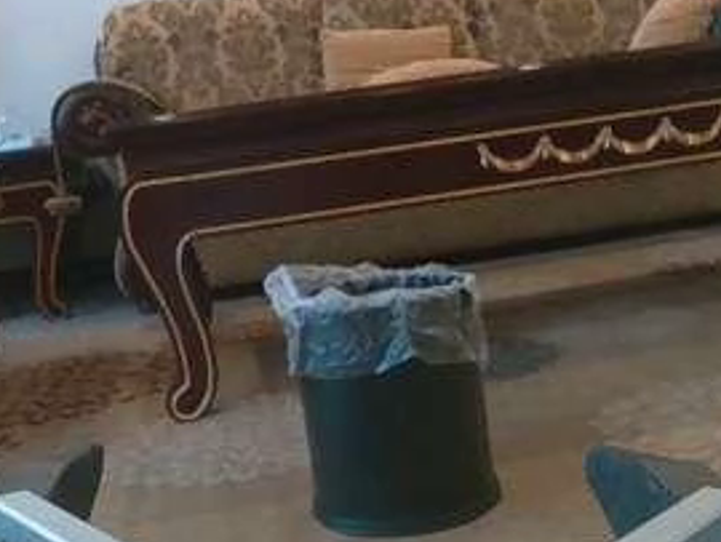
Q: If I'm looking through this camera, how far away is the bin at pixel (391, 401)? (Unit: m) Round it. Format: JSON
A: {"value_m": 1.2}
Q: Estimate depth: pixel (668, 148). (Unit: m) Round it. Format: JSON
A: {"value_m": 1.9}
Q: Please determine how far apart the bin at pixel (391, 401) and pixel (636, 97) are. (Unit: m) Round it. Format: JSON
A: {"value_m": 0.9}
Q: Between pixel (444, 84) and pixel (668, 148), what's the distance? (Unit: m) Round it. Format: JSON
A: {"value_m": 0.4}
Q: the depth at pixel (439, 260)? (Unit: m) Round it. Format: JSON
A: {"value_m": 3.1}
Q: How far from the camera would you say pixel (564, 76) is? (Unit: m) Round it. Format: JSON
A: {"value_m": 1.8}
